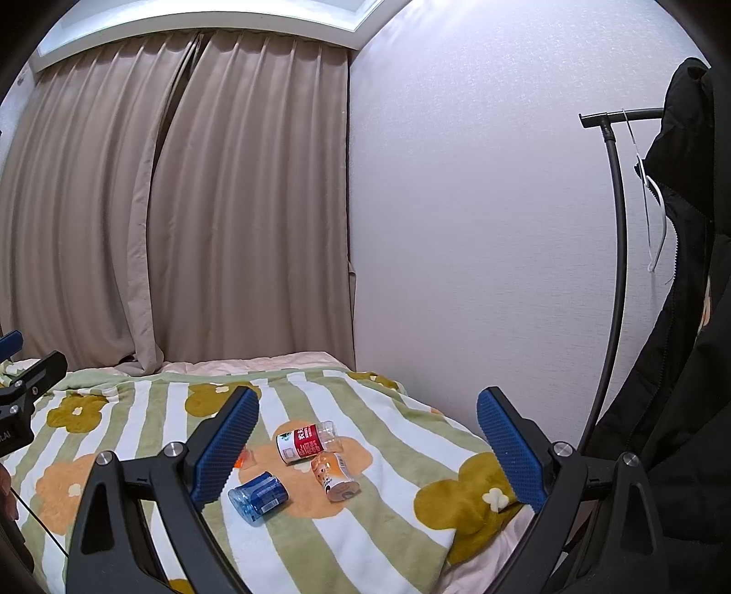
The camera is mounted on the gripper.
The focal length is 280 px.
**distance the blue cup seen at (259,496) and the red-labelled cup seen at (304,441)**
16.9 cm

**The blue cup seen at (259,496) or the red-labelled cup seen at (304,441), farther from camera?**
The red-labelled cup is further away.

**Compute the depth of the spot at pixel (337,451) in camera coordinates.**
I'd say 53.7 cm.

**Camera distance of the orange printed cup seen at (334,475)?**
Estimated at 41.1 cm.

